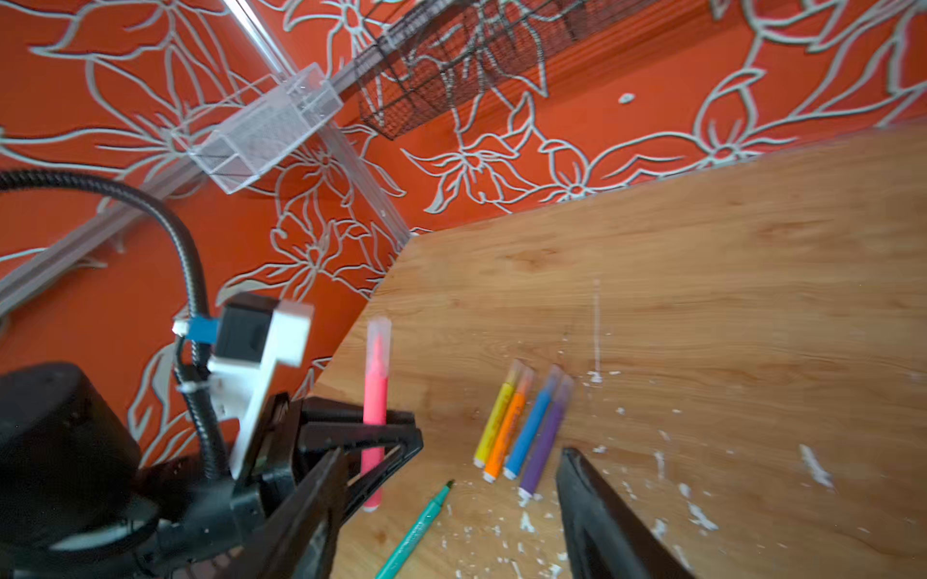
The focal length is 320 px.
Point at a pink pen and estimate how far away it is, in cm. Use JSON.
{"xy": [378, 326], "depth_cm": 21.1}
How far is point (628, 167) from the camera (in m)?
0.593
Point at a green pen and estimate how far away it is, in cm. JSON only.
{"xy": [426, 513], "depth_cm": 36.5}
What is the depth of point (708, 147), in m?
0.522
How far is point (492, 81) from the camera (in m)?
0.547
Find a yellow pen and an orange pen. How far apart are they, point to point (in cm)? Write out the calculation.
Yellow pen: at (507, 391), depth ≈ 41.8 cm
Orange pen: at (507, 431), depth ≈ 38.1 cm
Difference across the image ≈ 3.3 cm
Depth difference = 41.8 − 38.1 = 3.7 cm
Distance = √(difference across the image² + depth difference²) = √(3.3² + 3.7²) = 5.0 cm
